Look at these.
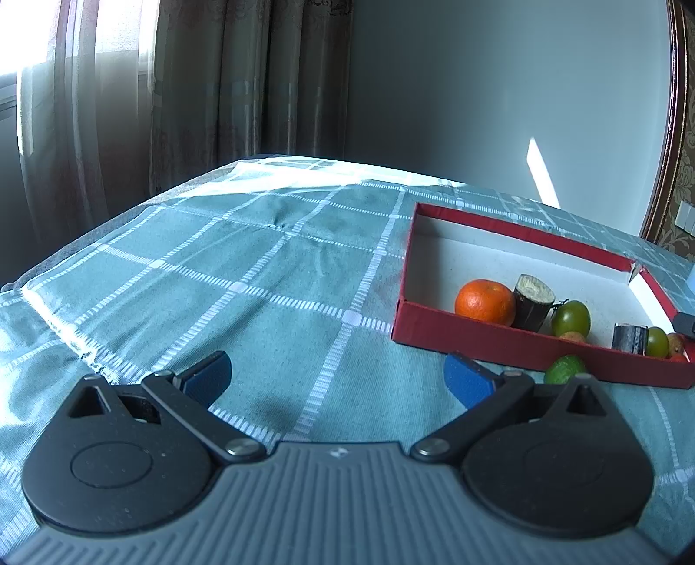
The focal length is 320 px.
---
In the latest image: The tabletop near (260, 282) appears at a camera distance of 24.9 cm.
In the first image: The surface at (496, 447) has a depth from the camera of 5.5 cm.
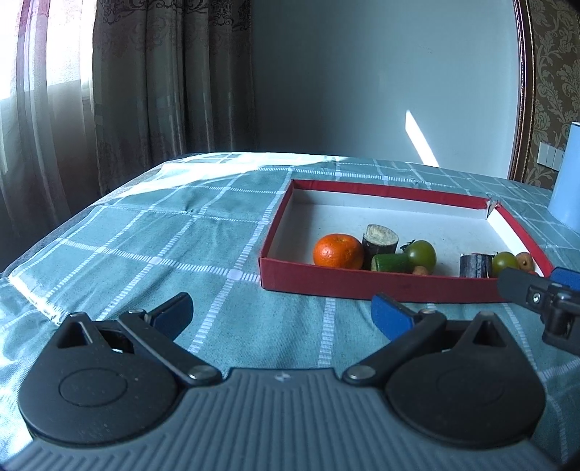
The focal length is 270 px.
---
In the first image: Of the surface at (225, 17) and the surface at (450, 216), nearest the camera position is the surface at (450, 216).
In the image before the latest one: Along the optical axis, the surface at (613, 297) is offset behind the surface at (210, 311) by 5.9 cm.
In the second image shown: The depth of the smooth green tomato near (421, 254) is 22.0 cm.
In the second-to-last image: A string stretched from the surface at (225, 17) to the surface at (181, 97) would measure 24.6 cm.
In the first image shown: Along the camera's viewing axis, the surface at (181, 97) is 67.9 cm out.
